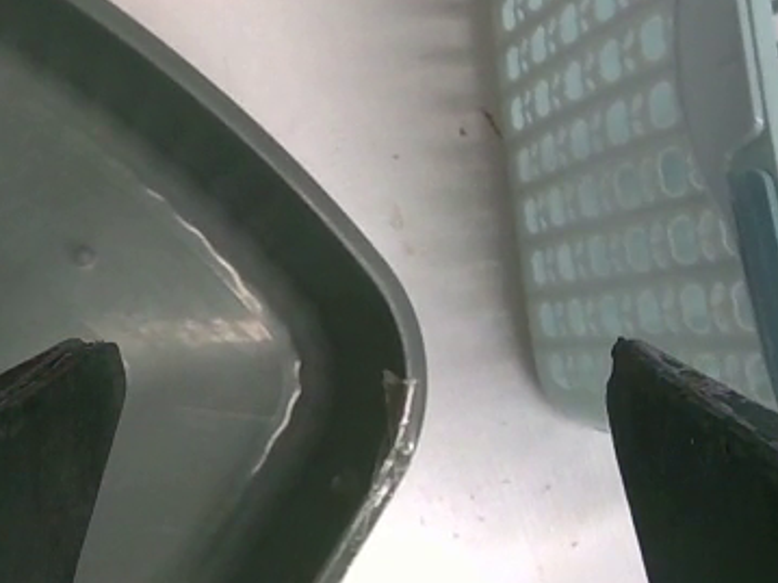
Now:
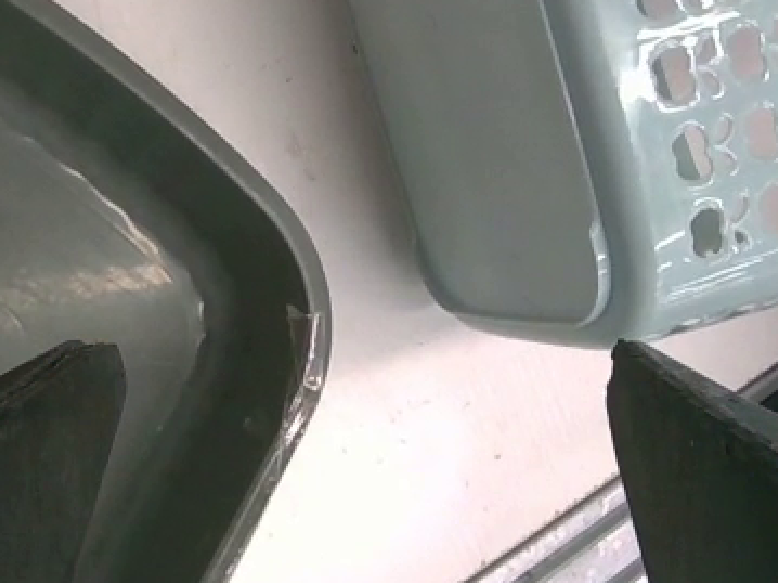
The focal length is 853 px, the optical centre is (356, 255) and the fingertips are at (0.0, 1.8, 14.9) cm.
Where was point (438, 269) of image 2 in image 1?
[533, 353]
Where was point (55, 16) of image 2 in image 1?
[191, 78]
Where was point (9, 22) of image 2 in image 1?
[155, 85]
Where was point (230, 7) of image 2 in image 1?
[350, 85]
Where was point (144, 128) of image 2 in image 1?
[260, 188]
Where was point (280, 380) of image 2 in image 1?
[372, 442]
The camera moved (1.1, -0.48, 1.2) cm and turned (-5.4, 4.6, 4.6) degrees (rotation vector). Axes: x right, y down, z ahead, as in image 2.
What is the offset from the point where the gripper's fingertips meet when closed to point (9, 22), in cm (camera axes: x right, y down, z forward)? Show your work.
Match in image 1: (155, 85)
Lens distortion: small
Corrected for the turn = (155, 85) rotated by (5.4, -4.6, -4.6) degrees = (59, 15)
Parallax in x = 59 - 9 = 50 px
Pixels from centre = 59 - 356 = -297 px
Depth = (focal length × move right - pixels from centre × move ahead) / parallax = (853 × 1.1 - (-297) × 1.2) / 50 = (938.3 - (-356.4)) / 50 = 1294.7 / 50 = 25.9 cm
Right of the camera = (x - centre x) × depth / focal length = (9 - 356) × 25.9 / 853 = -10.5 cm
Down from the camera = (y - centre y) × depth / focal length = (22 - 255) × 25.9 / 853 = -7.1 cm
From the fingertips = (right, down, depth) - fingertips = (-10.5, -7.1, 25.9) - (0.0, 1.8, 14.9) = (-10.5, -8.9, 11.0) cm
If I closed now, would that point be between the fingertips? no
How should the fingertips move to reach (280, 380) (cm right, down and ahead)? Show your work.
Match in image 1: (372, 442)
Lens distortion: small
Corrected for the turn = (372, 442) rotated by (5.4, -4.6, -4.6) degrees = (315, 360)
Parallax in x = 315 - 280 = 35 px
Pixels from centre = 315 - 356 = -41 px
Depth = (focal length × move right - pixels from centre × move ahead) / parallax = (853 × 1.1 - (-41) × 1.2) / 35 = (938.3 - (-49.2)) / 35 = 987.5 / 35 = 28.2 cm
Right of the camera = (x - centre x) × depth / focal length = (280 - 356) × 28.2 / 853 = -2.5 cm
Down from the camera = (y - centre y) × depth / focal length = (380 - 255) × 28.2 / 853 = 4.1 cm
From the fingertips = (right, down, depth) - fingertips = (-2.5, 4.1, 28.2) - (0.0, 1.8, 14.9) = (-2.5, 2.3, 13.3) cm
If I closed now, would that point be between the fingertips? no
